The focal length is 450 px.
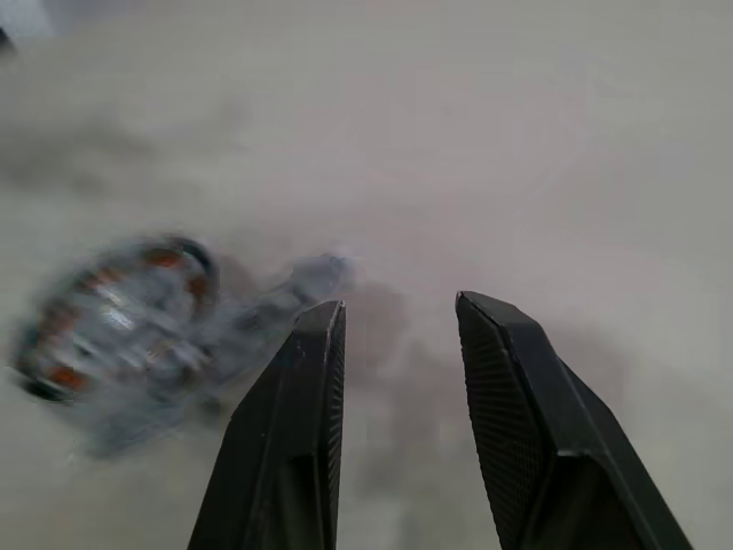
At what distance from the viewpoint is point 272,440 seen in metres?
0.062

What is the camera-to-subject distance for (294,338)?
0.257ft

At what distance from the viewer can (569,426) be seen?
61 millimetres

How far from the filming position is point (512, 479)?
6.8cm

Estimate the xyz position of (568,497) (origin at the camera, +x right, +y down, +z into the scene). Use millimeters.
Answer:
(28, 30, 60)

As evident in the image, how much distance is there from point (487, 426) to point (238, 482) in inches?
1.72

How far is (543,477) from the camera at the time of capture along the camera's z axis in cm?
6.0

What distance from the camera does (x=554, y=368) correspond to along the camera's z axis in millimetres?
69

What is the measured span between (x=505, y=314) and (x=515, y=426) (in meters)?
0.021

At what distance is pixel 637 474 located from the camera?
5.7cm

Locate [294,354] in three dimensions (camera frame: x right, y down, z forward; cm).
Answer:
(-1.1, 1.3, 7.5)

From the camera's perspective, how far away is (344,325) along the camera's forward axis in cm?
9.8

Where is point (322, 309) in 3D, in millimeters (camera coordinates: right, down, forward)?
(-8, 7, 89)

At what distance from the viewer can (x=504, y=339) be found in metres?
0.074
